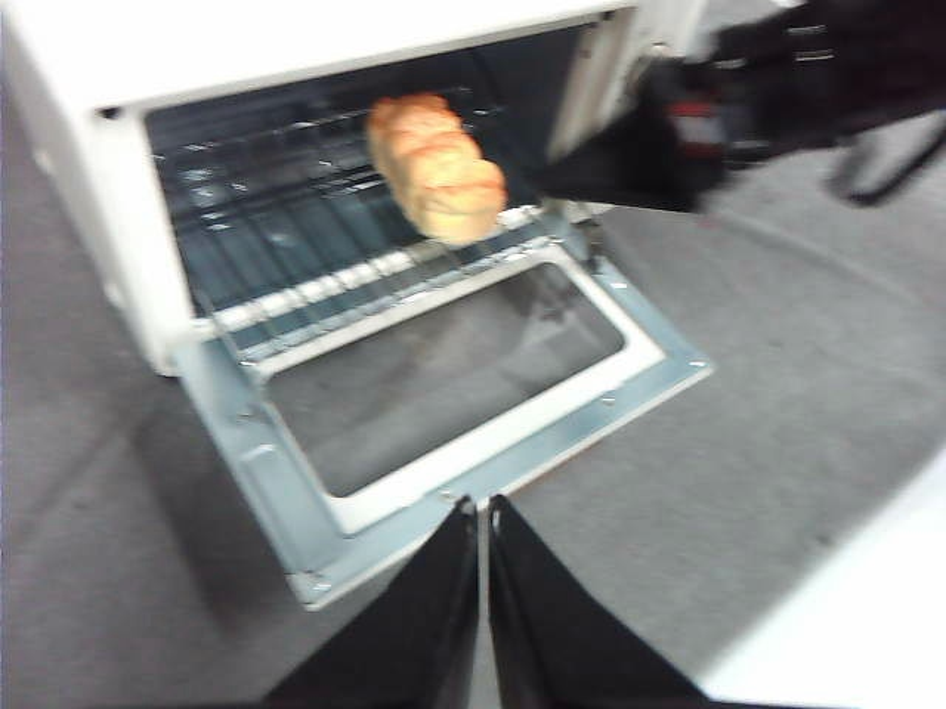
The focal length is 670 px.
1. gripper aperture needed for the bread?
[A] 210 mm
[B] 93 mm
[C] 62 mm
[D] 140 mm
[C] 62 mm
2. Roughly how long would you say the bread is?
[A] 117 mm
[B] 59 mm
[A] 117 mm
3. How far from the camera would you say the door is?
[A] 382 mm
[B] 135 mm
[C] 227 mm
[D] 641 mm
[A] 382 mm
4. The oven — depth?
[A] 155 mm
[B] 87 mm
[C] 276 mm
[C] 276 mm
